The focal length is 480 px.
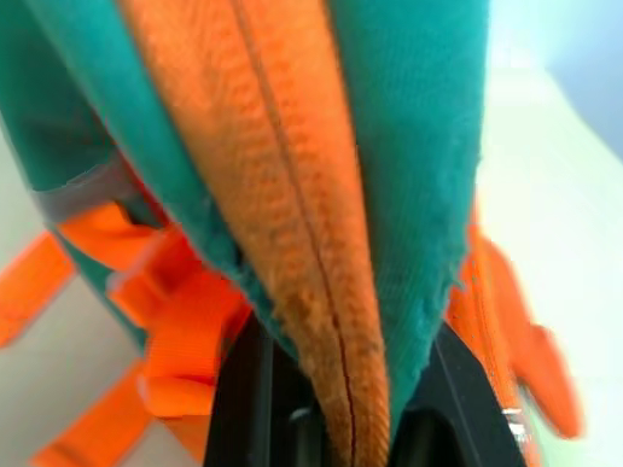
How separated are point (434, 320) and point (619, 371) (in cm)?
24.7

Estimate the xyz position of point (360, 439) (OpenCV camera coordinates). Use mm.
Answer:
(6, 27, 63)

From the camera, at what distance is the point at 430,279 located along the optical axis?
0.207ft

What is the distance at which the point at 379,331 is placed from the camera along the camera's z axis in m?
0.06

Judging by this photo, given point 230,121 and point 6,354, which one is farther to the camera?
point 6,354

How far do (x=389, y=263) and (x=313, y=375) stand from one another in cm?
1.8

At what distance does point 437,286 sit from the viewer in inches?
2.51

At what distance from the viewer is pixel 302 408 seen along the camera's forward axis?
61 millimetres

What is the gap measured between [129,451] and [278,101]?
0.18 metres

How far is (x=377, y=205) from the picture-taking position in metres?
0.06

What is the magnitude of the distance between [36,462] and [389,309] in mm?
195

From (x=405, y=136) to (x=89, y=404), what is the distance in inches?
8.04

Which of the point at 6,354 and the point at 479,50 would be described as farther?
the point at 6,354

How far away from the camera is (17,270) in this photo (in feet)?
0.71

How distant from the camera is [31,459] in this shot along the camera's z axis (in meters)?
0.19

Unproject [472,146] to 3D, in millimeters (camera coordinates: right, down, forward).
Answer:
(20, -11, 61)

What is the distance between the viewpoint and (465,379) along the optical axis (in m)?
0.06

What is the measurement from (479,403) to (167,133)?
2.14 inches

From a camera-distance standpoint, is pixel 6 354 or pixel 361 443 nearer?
pixel 361 443

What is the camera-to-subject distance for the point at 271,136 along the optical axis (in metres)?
0.06

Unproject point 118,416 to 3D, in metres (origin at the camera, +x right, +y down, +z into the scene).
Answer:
(-0.082, 0.078, 0.196)
